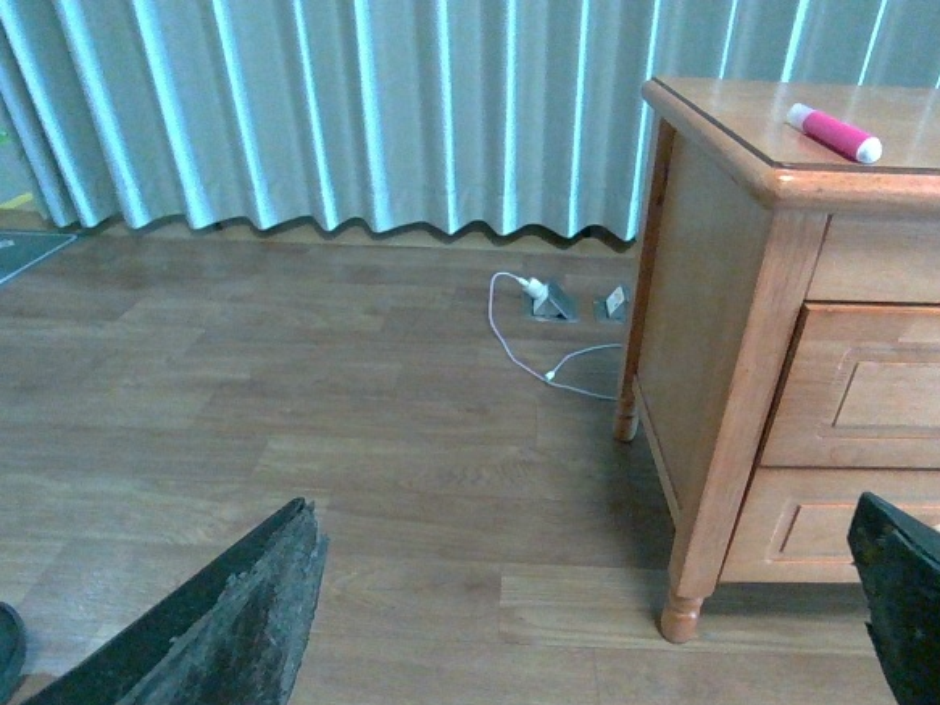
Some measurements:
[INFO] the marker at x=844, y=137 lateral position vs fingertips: Right by 20.9 centimeters.
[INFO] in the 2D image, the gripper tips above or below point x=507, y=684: Above.
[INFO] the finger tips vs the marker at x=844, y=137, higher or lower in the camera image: Lower.
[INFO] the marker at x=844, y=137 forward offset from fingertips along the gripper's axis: 37.4 centimeters.
